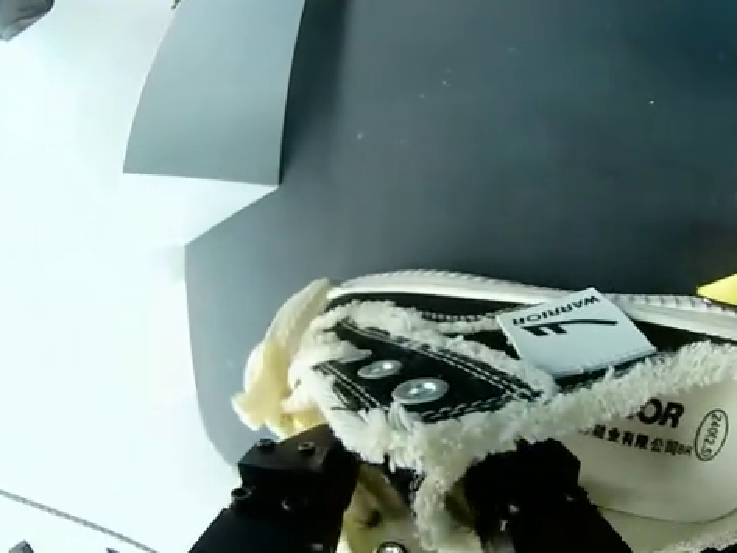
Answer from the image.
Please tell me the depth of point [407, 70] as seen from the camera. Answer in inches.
7.0 in.
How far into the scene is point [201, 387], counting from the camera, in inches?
20.5 in.
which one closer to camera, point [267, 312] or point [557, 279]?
Point [557, 279].
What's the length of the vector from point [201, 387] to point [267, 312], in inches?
13.7 in.
